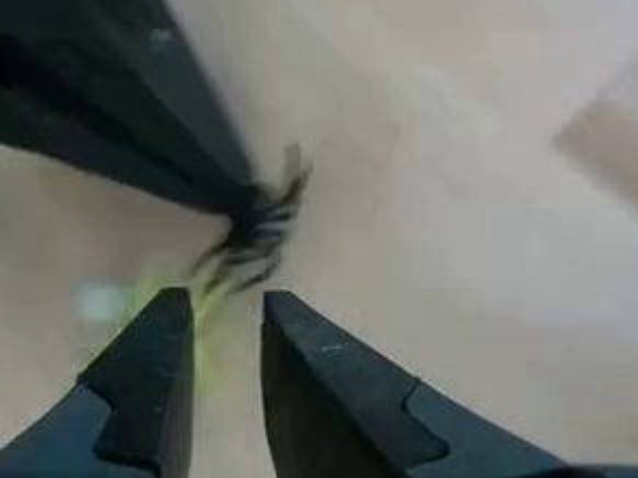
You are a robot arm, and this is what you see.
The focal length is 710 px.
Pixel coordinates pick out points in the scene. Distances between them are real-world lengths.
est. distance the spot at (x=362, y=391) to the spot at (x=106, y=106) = 8.5 centimeters.
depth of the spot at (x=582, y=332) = 12.8 centimeters.
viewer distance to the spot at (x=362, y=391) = 7.7 centimeters.
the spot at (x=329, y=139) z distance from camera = 15.0 centimeters.
